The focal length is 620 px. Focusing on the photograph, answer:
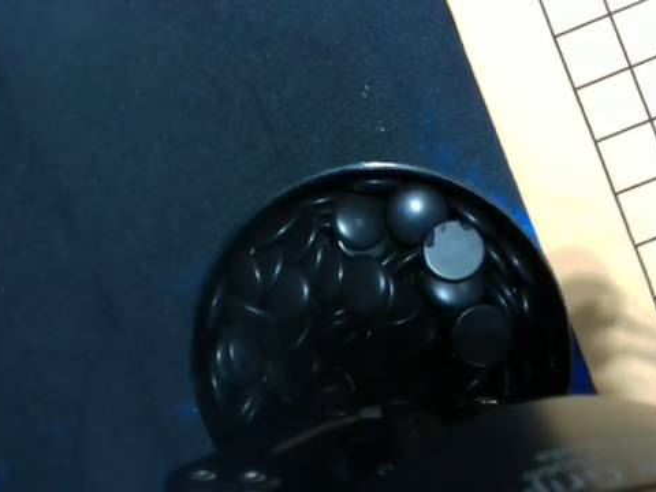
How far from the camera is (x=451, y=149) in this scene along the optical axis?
255 mm

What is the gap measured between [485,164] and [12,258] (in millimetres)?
202

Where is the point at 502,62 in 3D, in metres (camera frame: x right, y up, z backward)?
(0.071, 0.075, -0.253)

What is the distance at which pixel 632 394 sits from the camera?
0.850ft

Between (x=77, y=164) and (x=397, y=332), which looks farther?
(x=77, y=164)

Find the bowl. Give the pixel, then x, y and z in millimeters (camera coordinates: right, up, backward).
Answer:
(381, 317), at (19, -25, -217)

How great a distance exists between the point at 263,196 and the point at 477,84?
0.099m

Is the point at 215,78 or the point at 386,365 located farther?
the point at 215,78

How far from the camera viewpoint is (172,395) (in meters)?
0.264

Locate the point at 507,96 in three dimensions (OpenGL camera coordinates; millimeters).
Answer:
(73, 61, -254)

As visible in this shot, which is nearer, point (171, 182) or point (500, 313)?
point (500, 313)

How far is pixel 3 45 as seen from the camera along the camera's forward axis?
25.6cm

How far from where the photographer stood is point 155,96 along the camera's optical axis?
0.256m

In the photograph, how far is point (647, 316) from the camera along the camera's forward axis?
257 millimetres

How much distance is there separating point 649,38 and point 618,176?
5.6 cm

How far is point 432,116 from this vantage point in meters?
0.255

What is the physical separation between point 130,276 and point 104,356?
0.036m

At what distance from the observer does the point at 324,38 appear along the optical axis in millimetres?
254
